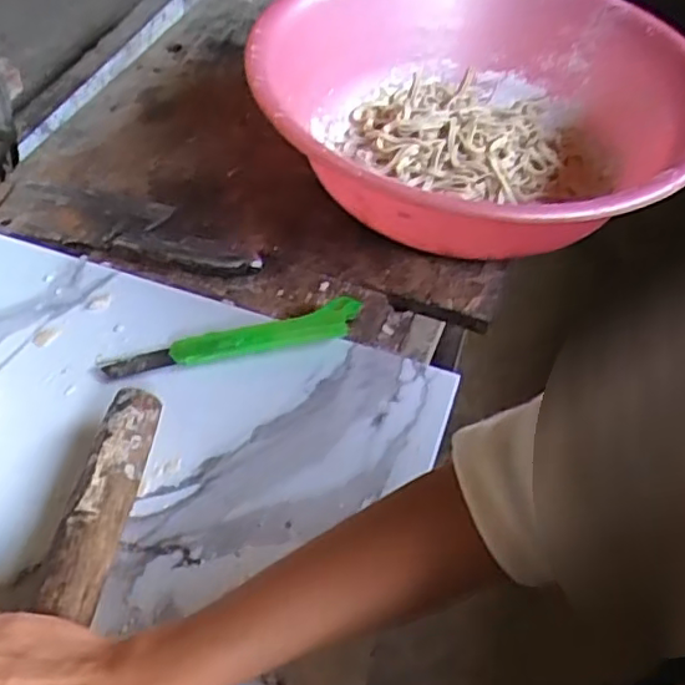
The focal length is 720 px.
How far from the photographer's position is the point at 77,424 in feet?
1.643

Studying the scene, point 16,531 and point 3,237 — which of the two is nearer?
point 16,531

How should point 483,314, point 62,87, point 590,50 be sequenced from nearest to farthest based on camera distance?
1. point 483,314
2. point 590,50
3. point 62,87

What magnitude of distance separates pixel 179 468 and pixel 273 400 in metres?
0.081

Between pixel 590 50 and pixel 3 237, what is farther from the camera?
pixel 590 50

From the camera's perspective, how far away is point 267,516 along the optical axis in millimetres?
467

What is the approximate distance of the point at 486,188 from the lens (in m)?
0.666

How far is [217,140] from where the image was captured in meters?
0.746

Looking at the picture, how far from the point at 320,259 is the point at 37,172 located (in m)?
0.294

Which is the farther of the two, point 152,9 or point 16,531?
point 152,9

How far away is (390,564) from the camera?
1.228ft

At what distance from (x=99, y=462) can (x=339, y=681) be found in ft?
0.623

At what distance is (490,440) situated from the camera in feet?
1.175

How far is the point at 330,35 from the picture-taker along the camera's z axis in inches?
28.70

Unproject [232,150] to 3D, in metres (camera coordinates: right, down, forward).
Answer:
(-0.111, -0.194, 0.730)

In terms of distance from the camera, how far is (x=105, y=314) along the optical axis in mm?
566

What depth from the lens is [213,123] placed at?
77.1cm

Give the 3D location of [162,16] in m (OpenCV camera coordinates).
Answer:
(-0.553, -1.002, 2.225)

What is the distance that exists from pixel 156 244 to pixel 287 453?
227mm

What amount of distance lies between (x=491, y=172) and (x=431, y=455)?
305 millimetres

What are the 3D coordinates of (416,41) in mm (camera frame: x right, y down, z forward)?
(82, -332, 795)

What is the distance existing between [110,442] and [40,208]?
29.0 centimetres

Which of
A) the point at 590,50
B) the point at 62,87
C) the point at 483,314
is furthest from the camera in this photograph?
the point at 62,87
